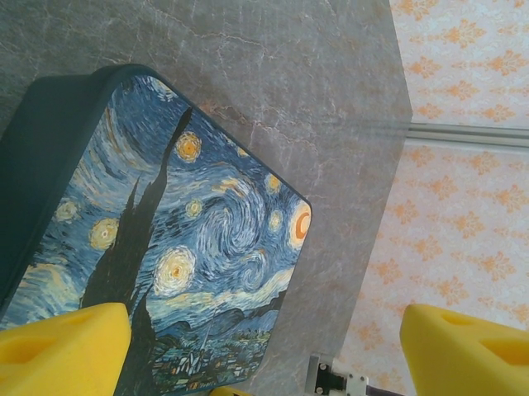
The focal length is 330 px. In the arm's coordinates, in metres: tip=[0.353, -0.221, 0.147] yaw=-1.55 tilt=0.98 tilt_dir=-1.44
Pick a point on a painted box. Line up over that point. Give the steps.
Painted box: pixel (181, 223)
Where the gripper would land: (138, 259)
Gap right in the image ≈ 0.023 m
Gap up in the image ≈ 0.008 m
Image right, in the arm's axes = (cos(yaw), sin(yaw)) = (cos(-1.55), sin(-1.55)) = (0.021, -1.000)
Image up, in the arm's axes = (-sin(yaw), cos(yaw)) = (1.000, 0.021)
Move = gap right × image right + gap up × image up = 0.023 × (0.021, -1.000) + 0.008 × (1.000, 0.021) = (0.008, -0.023) m
New position = tip + move = (0.353, -0.221) + (0.008, -0.023) = (0.361, -0.244) m
Length of the move = √(0.008² + (-0.023)²) = 0.024 m
Already lined up (within 0.02 m)? 0.024 ≥ 0.02, so no
